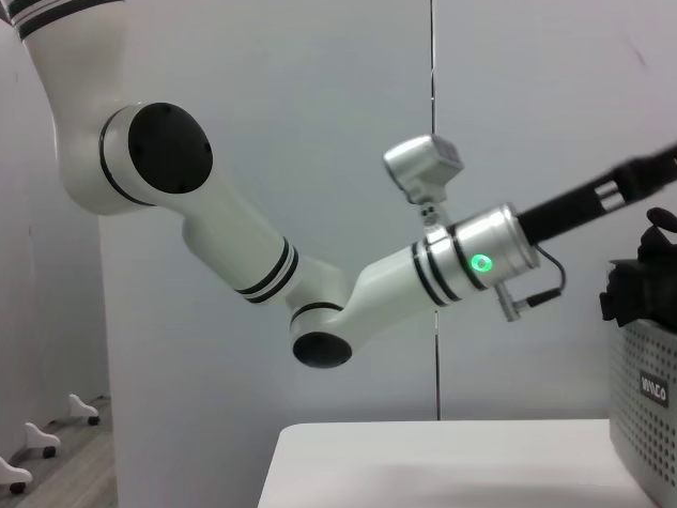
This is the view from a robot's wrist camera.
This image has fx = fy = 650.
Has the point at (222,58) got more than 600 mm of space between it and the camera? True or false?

True

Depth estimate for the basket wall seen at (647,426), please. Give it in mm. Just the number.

572

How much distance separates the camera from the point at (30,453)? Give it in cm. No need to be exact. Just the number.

263

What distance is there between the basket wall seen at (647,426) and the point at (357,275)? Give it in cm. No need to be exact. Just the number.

36

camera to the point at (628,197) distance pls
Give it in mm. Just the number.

451

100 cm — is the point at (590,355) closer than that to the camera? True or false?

True

